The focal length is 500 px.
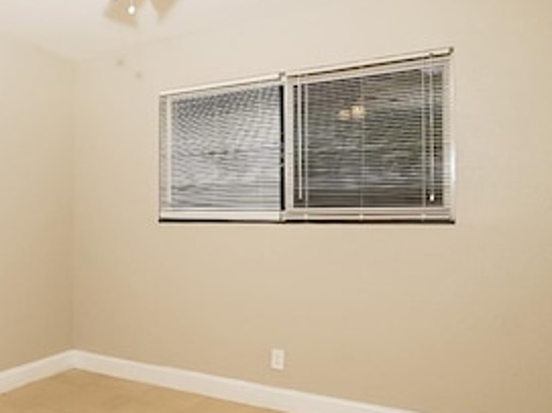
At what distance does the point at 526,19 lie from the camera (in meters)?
3.00

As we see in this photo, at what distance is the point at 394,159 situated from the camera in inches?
126

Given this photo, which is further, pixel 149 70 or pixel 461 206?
pixel 149 70

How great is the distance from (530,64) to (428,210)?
0.88 metres

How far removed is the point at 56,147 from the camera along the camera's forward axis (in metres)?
3.75

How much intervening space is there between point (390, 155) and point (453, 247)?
0.61 metres

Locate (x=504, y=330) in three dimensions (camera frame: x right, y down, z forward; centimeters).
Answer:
(111, 65, 302)

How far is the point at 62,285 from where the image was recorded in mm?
3811

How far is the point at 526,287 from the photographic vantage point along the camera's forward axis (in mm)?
2989

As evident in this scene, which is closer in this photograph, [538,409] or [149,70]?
[538,409]

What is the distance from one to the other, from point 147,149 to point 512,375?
262cm

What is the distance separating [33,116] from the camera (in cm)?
352

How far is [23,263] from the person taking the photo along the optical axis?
3.43 meters

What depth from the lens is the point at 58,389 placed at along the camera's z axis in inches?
133

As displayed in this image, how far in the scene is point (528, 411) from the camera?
2.99 meters

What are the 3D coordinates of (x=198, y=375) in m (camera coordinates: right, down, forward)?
(-0.58, 1.21, 3.55)

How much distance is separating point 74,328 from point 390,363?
2.41 metres

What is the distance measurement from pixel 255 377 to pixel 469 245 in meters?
1.52

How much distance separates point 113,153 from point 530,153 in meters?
2.68

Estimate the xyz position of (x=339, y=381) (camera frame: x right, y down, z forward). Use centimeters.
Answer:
(33, 107, 326)
